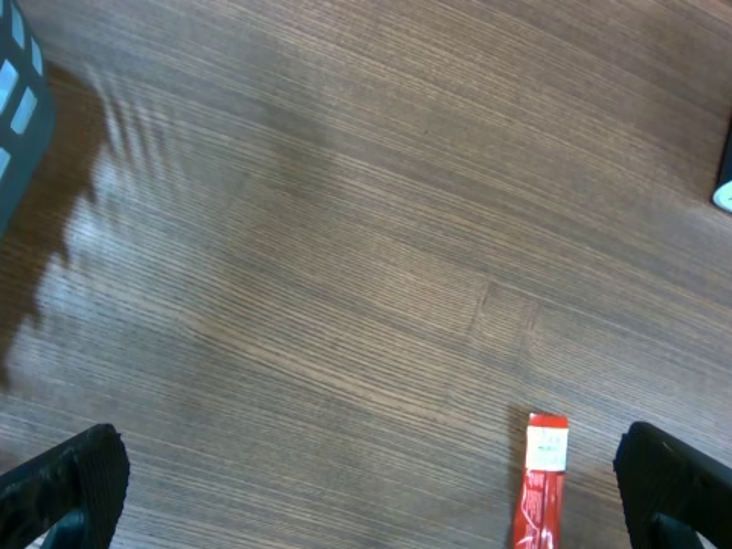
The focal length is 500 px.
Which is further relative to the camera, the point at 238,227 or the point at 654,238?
the point at 654,238

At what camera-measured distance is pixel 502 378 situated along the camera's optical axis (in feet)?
1.019

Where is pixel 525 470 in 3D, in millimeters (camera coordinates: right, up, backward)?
(99, -122, -305)

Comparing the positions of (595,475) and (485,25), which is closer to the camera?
(595,475)

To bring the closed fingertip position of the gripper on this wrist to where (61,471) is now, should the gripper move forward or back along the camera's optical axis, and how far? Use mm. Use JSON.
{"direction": "back", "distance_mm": 18}

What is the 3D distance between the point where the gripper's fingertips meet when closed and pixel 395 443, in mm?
211

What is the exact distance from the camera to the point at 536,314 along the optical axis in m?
0.320

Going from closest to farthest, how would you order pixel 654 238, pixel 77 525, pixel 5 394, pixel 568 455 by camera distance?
pixel 77 525 → pixel 5 394 → pixel 568 455 → pixel 654 238

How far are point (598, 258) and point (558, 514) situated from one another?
0.168 meters

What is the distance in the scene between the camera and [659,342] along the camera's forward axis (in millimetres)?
332

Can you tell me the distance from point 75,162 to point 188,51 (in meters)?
0.095

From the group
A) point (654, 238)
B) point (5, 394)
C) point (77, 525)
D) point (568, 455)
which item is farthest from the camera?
point (654, 238)

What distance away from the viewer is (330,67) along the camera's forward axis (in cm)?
31.9

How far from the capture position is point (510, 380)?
1.021 feet

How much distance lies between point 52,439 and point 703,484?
297 mm

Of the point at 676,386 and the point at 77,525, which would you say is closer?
the point at 77,525

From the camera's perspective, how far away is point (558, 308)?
32.3 cm

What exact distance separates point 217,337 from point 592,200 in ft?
0.860

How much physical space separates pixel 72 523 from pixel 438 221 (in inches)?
10.42

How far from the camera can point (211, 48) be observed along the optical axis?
30.8 cm

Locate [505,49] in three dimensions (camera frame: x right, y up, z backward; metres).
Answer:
(0.097, 0.157, -0.342)

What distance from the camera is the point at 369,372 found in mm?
298

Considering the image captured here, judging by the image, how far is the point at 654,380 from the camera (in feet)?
1.076

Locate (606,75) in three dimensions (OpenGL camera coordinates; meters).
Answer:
(0.174, 0.144, -0.354)

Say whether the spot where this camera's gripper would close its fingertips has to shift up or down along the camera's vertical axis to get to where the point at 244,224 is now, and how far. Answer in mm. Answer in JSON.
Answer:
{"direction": "up", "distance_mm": 64}

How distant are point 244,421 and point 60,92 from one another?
22.0 cm

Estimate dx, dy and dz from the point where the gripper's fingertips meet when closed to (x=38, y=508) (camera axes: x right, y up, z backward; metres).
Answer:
(-0.048, 0.000, 0.023)
